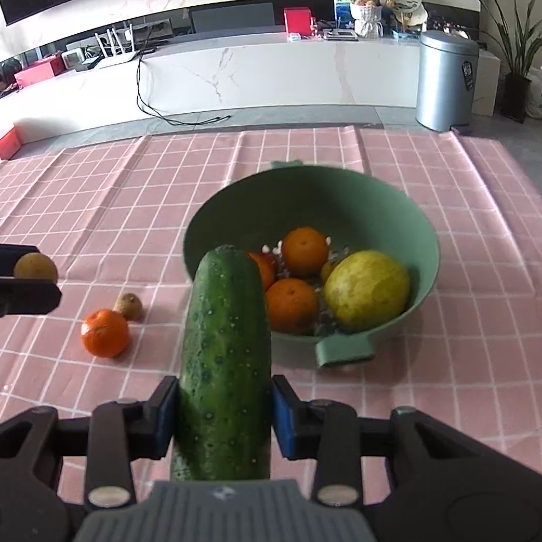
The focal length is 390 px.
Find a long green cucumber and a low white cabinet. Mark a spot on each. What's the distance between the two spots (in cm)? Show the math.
Long green cucumber: pixel (225, 357), depth: about 12.6 cm
Low white cabinet: pixel (282, 77), depth: about 150.6 cm
Difference across the image: about 99.1 cm
Depth difference = 150.6 - 12.6 = 138.0 cm
Distance = sqrt(difference across the image^2 + depth difference^2) = sqrt(99.1^2 + 138.0^2) = 169.9 cm
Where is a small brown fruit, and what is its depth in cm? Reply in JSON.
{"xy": [129, 306], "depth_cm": 34.6}
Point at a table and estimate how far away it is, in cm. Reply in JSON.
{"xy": [516, 357], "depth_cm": 26.4}
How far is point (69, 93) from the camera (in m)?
1.65
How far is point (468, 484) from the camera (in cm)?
5.2
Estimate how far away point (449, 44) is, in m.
1.04
